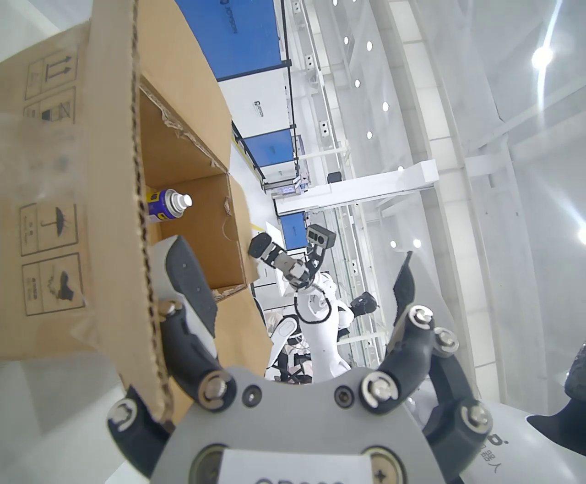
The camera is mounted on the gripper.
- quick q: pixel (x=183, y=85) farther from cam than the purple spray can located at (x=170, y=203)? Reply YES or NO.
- NO
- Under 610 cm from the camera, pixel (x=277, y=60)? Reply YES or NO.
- YES
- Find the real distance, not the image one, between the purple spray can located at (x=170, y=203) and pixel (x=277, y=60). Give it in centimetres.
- 300.9 cm
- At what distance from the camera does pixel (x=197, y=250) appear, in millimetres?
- 437 mm
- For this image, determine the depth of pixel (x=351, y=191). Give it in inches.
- 225.4 in
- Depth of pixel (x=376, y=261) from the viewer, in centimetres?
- 675.5 cm
